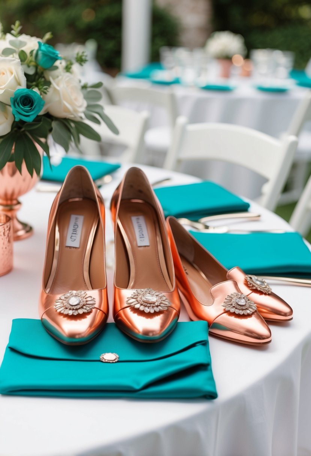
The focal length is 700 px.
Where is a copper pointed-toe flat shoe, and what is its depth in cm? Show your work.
Location: (75, 263)
Opposite edges: (71, 344), (78, 166)
Size in pixels = √((78 - 71)² + (344 - 166)²) = 178 px
Physical size ≈ 19.5 cm
Depth = focal length × physical size / size in pixels = 700 × 19.5 / 178 = 76.7 cm
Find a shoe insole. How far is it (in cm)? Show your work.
Location: (73, 246)
Opposite edges: (65, 292), (81, 199)
Size in pixels = √((81 - 65)² + (292 - 199)²) = 94 px
Physical size ≈ 10.8 cm
Depth = focal length × physical size / size in pixels = 700 × 10.8 / 94 = 80.4 cm
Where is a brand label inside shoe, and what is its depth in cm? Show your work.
Location: (74, 231)
Opposite edges: (71, 246), (77, 215)
Size in pixels = √((77 - 71)² + (246 - 215)²) = 32 px
Physical size ≈ 3.8 cm
Depth = focal length × physical size / size in pixels = 700 × 3.8 / 32 = 83.1 cm
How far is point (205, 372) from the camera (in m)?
0.61
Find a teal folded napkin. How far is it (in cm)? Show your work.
Location: (198, 200)
Opposite edges: (158, 198), (247, 202)
Size in pixels = √((247 - 158)² + (202 - 198)²) = 89 px
Physical size ≈ 12.3 cm
Depth = focal length × physical size / size in pixels = 700 × 12.3 / 89 = 96.7 cm
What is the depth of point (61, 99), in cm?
78.0
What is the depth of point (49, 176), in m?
1.04
